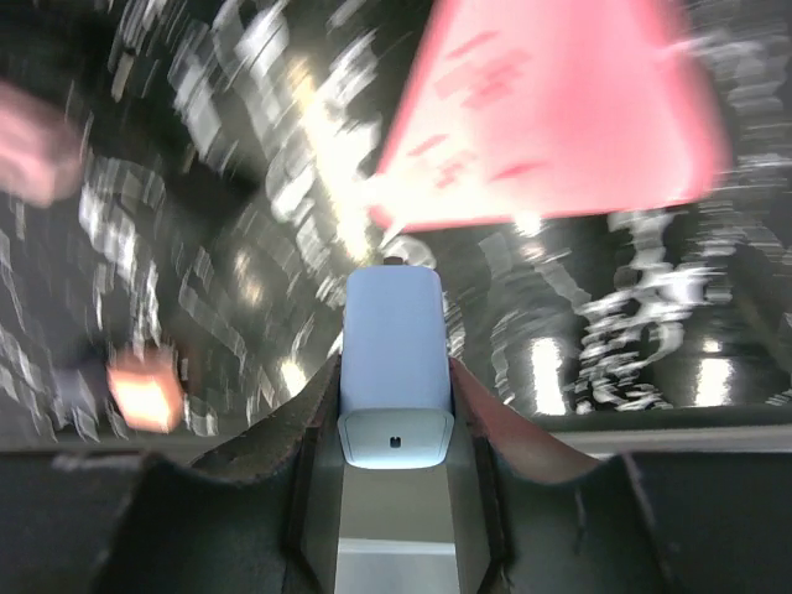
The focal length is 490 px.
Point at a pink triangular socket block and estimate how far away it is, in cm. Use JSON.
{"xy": [559, 108], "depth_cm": 18.0}
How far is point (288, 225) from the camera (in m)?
0.278
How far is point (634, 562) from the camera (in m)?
0.033
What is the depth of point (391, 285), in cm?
12.7
